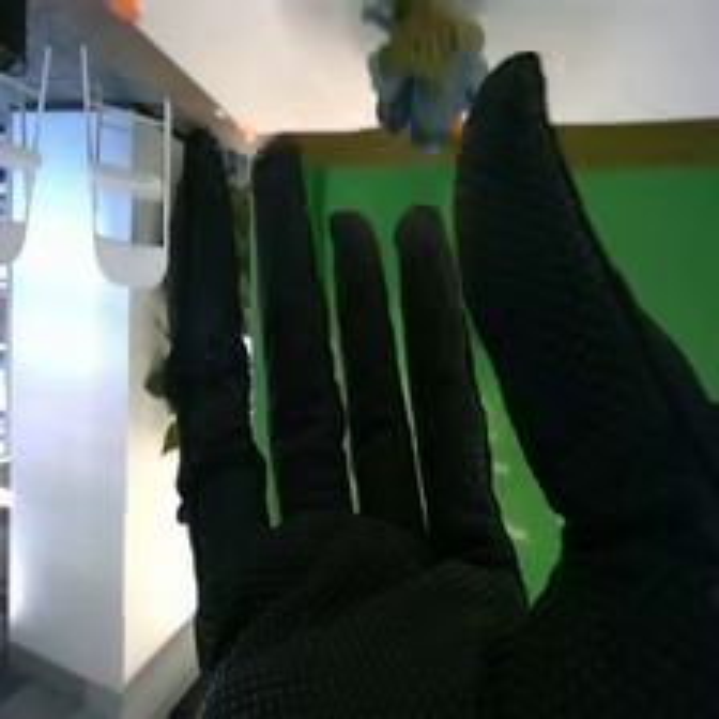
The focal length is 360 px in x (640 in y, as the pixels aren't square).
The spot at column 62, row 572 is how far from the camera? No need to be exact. About 2.8 m.
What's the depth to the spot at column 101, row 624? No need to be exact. About 2.7 m.
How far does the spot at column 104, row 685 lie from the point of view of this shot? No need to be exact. About 2.7 m.
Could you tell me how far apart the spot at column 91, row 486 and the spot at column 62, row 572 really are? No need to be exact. About 0.5 m.
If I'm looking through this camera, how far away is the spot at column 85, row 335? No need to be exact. About 2.7 m.
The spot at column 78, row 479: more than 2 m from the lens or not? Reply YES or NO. YES.
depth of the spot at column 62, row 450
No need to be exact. About 2.7 m.
